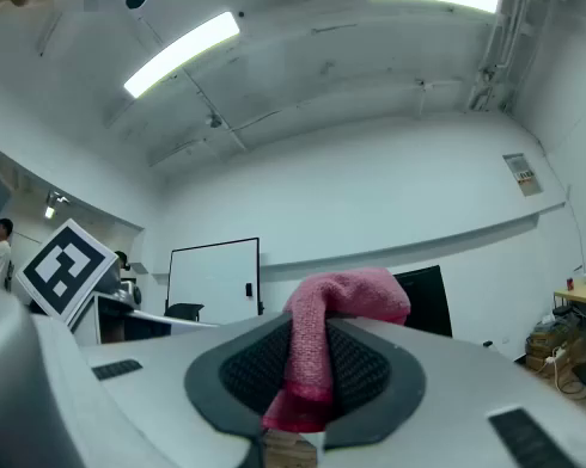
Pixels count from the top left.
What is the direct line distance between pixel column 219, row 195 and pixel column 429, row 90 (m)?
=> Estimated: 2.81 m.
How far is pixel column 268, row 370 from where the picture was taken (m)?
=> It's about 0.08 m away.
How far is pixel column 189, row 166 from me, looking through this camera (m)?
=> 2.48 m.
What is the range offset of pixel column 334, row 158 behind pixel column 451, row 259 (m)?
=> 0.53 m farther.
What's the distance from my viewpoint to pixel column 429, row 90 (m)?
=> Looks like 1.32 m.
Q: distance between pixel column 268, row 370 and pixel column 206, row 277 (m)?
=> Approximately 1.81 m.
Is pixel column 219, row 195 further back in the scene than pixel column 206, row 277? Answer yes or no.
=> Yes.
